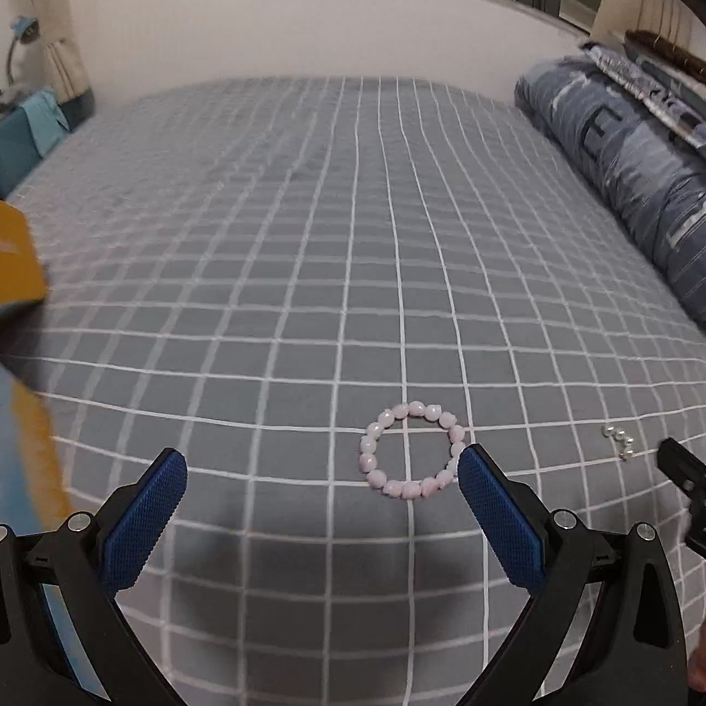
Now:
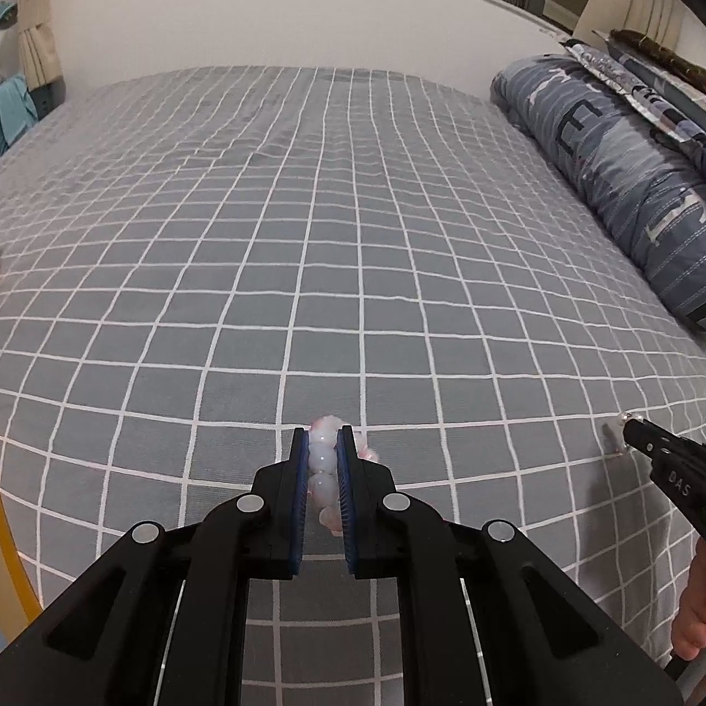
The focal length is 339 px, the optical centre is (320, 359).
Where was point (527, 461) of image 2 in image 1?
[546, 460]
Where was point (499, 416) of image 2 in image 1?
[522, 421]
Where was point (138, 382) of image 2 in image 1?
[205, 391]
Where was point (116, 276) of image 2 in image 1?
[172, 291]
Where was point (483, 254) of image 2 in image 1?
[511, 267]
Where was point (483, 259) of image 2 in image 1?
[511, 272]
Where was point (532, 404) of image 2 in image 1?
[552, 410]
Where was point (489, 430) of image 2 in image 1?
[513, 433]
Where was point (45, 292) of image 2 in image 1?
[101, 306]
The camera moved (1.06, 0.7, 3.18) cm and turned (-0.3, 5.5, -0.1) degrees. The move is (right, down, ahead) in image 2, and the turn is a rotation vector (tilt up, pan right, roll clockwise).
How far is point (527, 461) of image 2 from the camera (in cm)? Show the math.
Same point in image 1: (546, 460)
Lens distortion: too large to triangulate
Depth ≈ 18.6 cm
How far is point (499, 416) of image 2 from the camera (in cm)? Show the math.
Same point in image 1: (522, 421)
Lens distortion: too large to triangulate
Depth ≈ 20.4 cm
